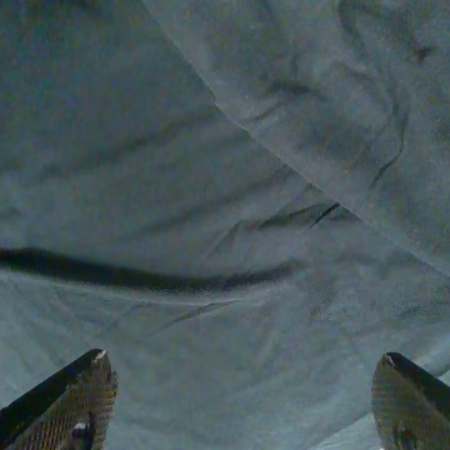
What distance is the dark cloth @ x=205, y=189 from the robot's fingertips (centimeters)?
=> 21.5 centimeters
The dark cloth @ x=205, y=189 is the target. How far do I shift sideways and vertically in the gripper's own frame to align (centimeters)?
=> 2.9 centimeters to the left; 3.0 centimeters down
